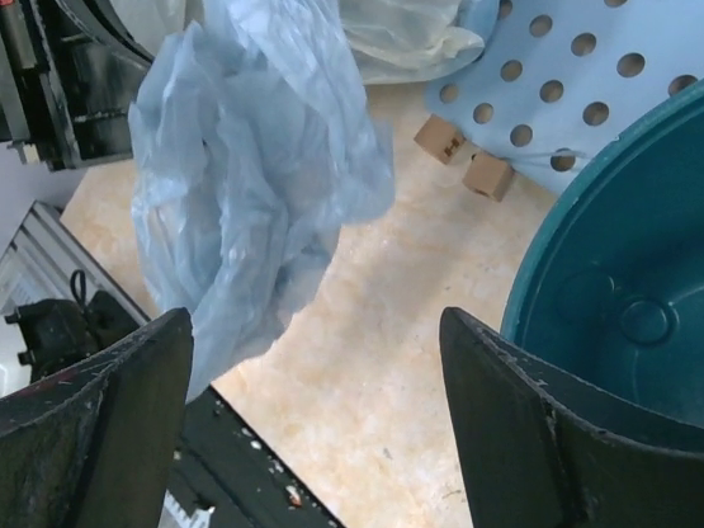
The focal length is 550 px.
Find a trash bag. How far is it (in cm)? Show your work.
Position in the image: (264, 150)
Edge pixels: (132, 212), (374, 125)
Size in the image = √((374 − 132)² + (212 − 125)²) = 257 px
Physical size ≈ 12.6 cm
Distance = focal length × physical size ÷ size in the image = 550 × 12.6 ÷ 257 = 27.0 cm
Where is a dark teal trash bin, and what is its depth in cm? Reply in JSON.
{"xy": [690, 296], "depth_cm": 40.0}
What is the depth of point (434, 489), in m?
0.465
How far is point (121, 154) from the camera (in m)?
0.279
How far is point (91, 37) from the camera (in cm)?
26.4
